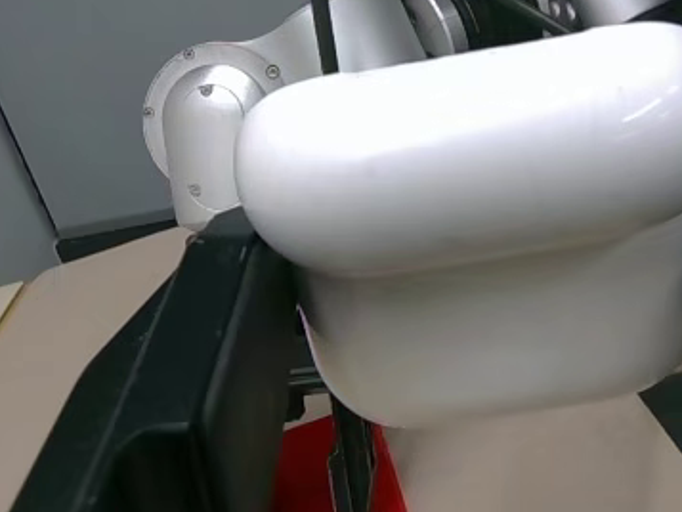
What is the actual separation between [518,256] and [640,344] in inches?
0.75

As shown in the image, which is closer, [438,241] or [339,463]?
[438,241]

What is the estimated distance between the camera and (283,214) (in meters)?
0.076

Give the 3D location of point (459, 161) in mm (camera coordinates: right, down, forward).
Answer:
(11, -9, 71)

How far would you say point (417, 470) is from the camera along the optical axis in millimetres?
330

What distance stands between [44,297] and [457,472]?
0.431 metres

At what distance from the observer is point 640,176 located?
0.069 m

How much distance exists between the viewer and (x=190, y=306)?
75 millimetres

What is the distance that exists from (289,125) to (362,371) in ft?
0.113

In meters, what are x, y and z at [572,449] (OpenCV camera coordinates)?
(0.097, 0.081, 0.313)

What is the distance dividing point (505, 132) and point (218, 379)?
0.034m

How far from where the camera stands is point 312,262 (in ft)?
0.261

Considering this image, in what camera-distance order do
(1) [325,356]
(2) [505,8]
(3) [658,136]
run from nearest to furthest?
(3) [658,136]
(1) [325,356]
(2) [505,8]

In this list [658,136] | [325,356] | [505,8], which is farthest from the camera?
[505,8]

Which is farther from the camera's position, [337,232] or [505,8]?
[505,8]

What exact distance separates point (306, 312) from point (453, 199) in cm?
3.2

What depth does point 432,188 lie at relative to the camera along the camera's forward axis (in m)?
0.072

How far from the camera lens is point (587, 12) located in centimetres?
30.7

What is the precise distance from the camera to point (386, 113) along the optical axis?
0.073 m

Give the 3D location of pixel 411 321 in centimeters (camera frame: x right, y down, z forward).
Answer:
(0.8, 0.8, 8.9)

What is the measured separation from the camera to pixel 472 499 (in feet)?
1.007

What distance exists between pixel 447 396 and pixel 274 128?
0.132ft
